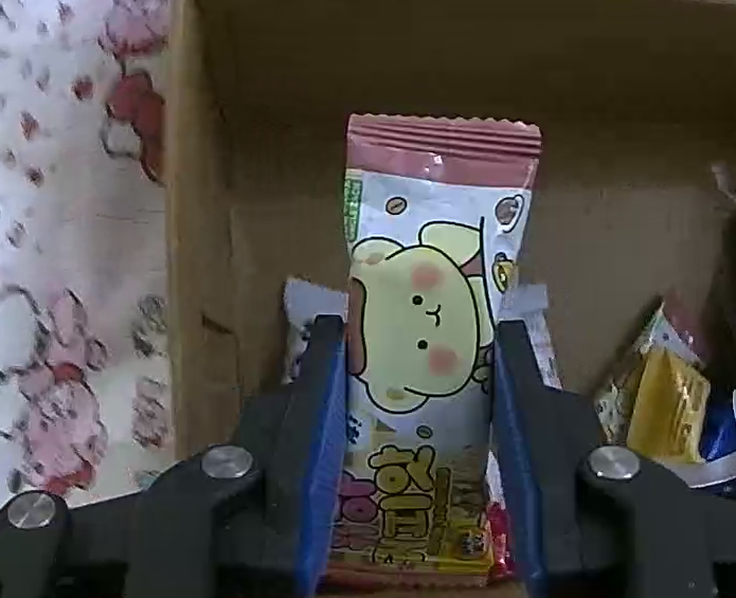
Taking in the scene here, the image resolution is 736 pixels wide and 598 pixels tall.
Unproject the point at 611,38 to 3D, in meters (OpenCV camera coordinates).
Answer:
(0.077, -0.080, 0.182)

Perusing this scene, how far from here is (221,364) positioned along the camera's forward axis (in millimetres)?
194

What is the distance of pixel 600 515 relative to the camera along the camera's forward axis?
0.08m

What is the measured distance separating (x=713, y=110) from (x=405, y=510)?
0.23 meters

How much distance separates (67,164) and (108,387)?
0.10m

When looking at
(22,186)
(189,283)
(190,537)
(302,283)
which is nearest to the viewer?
(190,537)

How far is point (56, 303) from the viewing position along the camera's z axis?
24.8cm

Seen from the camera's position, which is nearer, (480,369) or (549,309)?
(480,369)

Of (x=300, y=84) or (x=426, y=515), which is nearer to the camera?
(x=426, y=515)

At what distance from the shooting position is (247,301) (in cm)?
23.6

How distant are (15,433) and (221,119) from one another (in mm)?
148

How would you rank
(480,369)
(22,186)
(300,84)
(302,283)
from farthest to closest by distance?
(22,186) → (302,283) → (300,84) → (480,369)

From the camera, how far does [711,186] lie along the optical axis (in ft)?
0.85

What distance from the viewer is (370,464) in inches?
4.68

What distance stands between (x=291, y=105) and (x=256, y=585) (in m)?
0.18

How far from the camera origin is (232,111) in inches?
8.56

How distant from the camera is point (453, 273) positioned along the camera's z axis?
114 millimetres

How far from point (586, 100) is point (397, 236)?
0.15 meters

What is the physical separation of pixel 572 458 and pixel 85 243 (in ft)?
0.76

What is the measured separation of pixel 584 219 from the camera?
253mm

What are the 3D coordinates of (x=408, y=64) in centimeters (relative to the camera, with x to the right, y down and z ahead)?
(1.2, -7.3, 19.5)

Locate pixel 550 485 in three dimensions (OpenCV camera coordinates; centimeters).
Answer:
(2.3, 2.5, 7.9)
